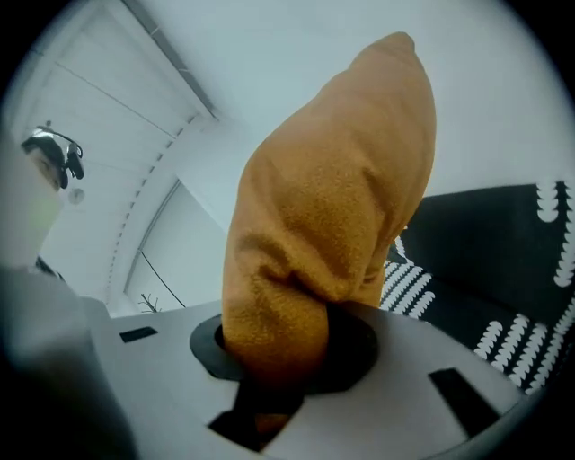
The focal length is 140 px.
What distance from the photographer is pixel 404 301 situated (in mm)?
403

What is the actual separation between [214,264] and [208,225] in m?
0.54

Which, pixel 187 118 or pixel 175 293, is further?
pixel 175 293

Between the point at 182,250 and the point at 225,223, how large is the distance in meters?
0.93

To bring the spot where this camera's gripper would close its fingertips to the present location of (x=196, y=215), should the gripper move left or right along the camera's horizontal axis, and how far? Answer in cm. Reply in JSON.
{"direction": "left", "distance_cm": 126.6}

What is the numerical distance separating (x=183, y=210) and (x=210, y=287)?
1188 millimetres

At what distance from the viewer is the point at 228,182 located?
59.94 inches

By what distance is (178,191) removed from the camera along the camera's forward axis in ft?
5.50

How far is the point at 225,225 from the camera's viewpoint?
155.5cm

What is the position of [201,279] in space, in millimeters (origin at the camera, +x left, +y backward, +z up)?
(1278, -1756, -763)

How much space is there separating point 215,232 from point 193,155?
1.10 meters

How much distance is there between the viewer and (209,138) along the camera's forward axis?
148.3 cm

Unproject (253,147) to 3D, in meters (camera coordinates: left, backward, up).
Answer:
(0.412, -1.488, 0.985)

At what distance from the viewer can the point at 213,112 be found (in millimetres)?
1374

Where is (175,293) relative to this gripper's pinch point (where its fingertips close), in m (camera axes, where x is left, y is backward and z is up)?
(1.901, -1.692, -1.052)

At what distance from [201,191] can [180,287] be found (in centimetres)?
161.3

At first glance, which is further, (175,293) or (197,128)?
(175,293)

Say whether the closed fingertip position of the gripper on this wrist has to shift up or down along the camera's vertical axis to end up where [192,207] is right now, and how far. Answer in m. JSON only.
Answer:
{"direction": "up", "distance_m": 0.344}

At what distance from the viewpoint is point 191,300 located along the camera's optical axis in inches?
70.56

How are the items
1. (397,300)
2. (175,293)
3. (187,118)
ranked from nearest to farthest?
(397,300), (187,118), (175,293)

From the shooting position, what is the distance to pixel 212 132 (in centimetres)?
147.5

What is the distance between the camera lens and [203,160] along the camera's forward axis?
1505 millimetres

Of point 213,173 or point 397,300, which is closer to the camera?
point 397,300

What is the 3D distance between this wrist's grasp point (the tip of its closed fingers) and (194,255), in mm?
2135

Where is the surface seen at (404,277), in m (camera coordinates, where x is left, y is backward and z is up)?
(-0.531, -0.485, -0.221)

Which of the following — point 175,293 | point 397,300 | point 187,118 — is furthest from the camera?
point 175,293

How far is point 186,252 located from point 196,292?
643mm
